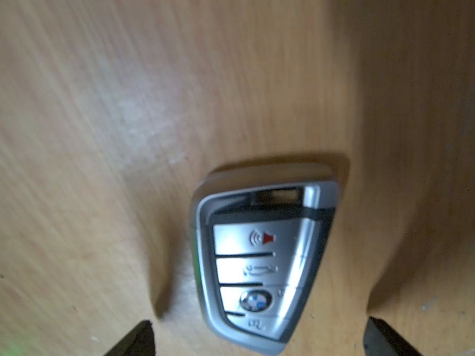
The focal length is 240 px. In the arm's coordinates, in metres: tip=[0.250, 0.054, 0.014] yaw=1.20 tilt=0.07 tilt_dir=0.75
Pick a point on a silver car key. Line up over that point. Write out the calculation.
Silver car key: pixel (263, 261)
Going straight down, the gripper lands at: (256, 330)
Offset right in the picture ≈ 0.002 m
Offset up in the picture ≈ 0.037 m
Picture right, in the arm's axes = (cos(yaw), sin(yaw)) = (cos(1.20), sin(1.20)) = (0.362, 0.932)
Picture up, in the arm's axes = (-sin(yaw), cos(yaw)) = (-0.932, 0.362)
Move = offset right * picture right + offset up * picture up = 0.002 * (0.362, 0.932) + 0.037 * (-0.932, 0.362) = (-0.034, 0.015) m
Goal = tip + move = (0.250, 0.054) + (-0.034, 0.015) = (0.216, 0.069) m
Length of the move = sqrt((-0.034)^2 + 0.015^2) = 0.037 m
Lined up before moving (within 0.02 m)? 0.037 >= 0.02, so no
